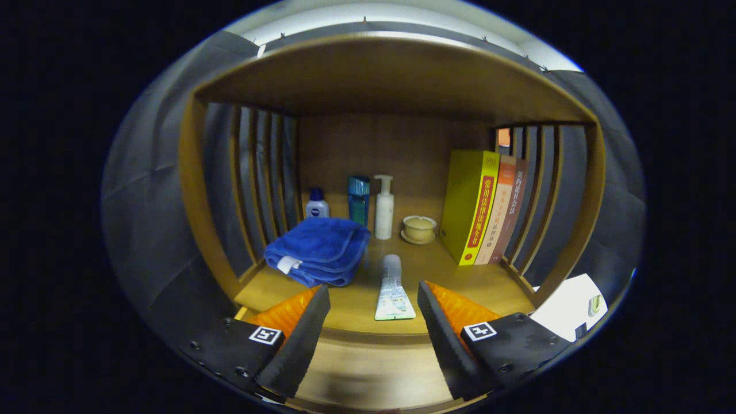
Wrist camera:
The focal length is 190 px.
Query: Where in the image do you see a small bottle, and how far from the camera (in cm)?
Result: <317, 204>, 49.8 cm
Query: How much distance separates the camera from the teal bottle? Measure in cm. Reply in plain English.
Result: Estimated at 47.7 cm.
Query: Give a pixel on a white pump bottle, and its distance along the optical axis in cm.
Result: <384, 207>, 48.5 cm
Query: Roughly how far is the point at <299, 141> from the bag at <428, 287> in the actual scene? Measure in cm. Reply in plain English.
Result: The camera can't see the bag from here.
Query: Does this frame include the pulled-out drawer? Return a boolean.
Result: False
